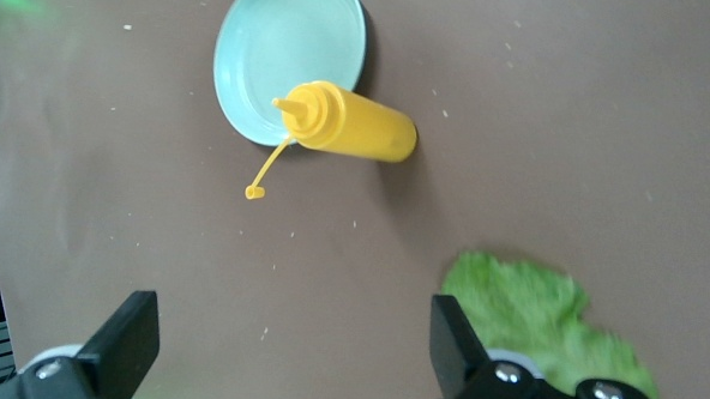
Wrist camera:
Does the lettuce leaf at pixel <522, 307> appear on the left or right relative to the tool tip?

right

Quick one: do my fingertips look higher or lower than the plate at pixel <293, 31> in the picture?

Lower

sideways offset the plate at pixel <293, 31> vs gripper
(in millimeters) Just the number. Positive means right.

-26

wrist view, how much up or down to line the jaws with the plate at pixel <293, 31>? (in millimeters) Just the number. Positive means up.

134

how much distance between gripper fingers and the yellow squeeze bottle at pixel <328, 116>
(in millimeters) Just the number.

156

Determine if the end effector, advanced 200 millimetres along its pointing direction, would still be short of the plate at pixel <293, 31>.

Yes

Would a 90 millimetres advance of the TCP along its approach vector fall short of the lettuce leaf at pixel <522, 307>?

Yes

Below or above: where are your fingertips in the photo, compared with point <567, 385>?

Above

